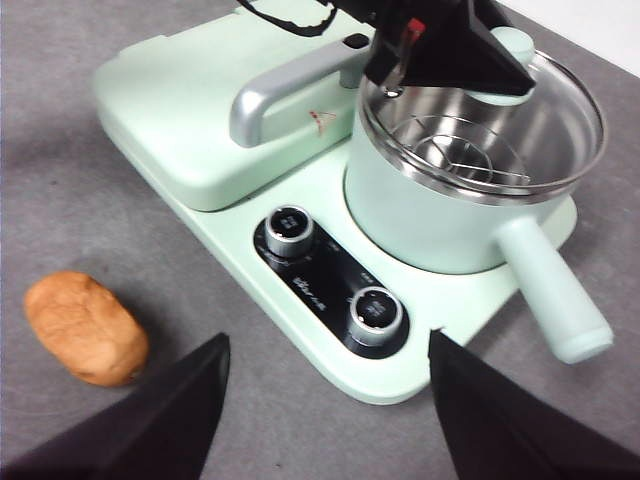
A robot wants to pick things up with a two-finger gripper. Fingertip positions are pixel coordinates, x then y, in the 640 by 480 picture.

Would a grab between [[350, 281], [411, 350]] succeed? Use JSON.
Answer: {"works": true}

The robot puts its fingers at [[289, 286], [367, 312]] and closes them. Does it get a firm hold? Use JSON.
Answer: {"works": false, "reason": "finger_hits_object"}

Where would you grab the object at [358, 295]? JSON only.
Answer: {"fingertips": [[334, 302], [412, 337]]}

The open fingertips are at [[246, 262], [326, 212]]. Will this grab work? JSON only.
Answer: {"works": false, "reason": "blocked"}

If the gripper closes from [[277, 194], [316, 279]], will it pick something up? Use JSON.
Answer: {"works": true}

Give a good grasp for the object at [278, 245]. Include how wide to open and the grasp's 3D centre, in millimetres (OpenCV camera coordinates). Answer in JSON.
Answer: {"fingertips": [[275, 201], [301, 276]], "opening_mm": 67, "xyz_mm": [-29, -1, 323]}

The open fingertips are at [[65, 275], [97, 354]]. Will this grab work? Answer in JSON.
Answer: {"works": false, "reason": "finger_hits_object"}

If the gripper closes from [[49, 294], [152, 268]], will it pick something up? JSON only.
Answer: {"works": false, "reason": "finger_hits_object"}

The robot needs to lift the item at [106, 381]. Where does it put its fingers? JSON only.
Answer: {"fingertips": [[46, 374], [137, 301]]}

